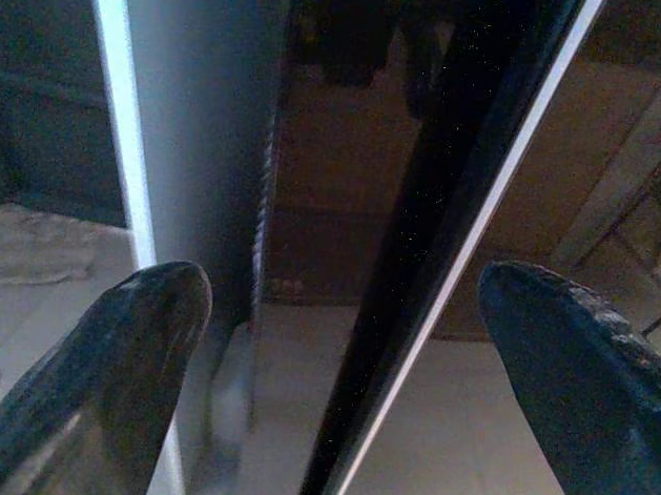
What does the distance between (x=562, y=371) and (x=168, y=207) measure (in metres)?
0.343

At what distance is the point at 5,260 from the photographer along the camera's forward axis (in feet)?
3.064

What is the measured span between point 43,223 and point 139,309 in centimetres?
115.2

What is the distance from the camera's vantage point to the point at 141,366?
0.068 meters

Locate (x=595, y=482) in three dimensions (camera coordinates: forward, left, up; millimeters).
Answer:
(65, -41, -36)

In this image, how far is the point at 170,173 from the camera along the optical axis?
0.356 metres

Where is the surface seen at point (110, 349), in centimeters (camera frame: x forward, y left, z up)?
(6.3, 3.3, -1.5)

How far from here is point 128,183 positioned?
30.5 cm

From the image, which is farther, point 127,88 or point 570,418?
point 127,88

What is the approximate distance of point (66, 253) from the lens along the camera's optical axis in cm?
95.9

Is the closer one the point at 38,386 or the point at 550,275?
the point at 38,386

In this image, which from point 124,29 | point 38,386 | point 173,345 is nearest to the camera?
point 38,386

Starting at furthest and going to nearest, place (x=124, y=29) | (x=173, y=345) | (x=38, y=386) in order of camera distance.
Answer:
(x=124, y=29), (x=173, y=345), (x=38, y=386)

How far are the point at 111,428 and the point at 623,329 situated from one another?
7.9 cm

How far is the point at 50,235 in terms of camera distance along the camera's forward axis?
0.992m

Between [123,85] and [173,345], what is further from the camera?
[123,85]

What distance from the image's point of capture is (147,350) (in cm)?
7.0

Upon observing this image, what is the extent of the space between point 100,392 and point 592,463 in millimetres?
74

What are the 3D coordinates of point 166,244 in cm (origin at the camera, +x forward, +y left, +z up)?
(36.5, 14.0, 0.3)

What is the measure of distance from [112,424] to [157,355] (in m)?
0.014

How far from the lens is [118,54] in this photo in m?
0.260

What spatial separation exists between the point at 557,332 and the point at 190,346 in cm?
7.0

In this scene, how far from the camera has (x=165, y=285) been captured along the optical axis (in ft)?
0.267
